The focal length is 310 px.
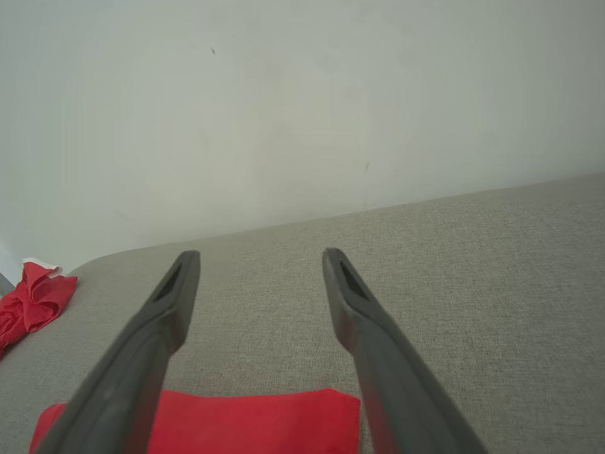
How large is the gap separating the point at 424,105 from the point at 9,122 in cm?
84.2

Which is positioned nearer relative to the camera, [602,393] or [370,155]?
[602,393]

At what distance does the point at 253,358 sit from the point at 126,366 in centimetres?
19.5

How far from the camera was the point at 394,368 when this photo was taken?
0.067m

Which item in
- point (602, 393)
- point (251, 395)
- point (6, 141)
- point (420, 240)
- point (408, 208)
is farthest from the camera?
point (6, 141)

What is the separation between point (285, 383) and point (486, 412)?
0.396ft

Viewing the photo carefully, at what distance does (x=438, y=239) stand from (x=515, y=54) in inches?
10.77

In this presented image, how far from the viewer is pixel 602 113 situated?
40.6 centimetres

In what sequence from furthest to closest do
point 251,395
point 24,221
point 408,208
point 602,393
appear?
point 24,221, point 408,208, point 251,395, point 602,393

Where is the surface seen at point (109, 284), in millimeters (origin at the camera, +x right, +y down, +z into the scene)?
(-287, 85, 432)

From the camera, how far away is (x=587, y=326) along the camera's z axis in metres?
0.195

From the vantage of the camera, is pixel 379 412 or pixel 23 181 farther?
pixel 23 181

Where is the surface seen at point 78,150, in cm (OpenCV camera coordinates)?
(-48.0, -16.5, 61.1)

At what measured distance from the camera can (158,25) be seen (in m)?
0.448

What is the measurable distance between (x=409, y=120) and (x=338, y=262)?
1.369ft

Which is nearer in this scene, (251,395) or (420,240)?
(251,395)

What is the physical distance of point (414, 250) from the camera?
297 millimetres

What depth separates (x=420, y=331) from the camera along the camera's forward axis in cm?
22.3

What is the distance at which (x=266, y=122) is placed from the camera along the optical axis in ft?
1.632

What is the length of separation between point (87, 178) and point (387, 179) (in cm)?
63.7

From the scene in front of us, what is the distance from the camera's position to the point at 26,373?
315 millimetres

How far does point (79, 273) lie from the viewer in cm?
52.1

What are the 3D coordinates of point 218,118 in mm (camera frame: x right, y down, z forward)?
(-141, -183, 509)
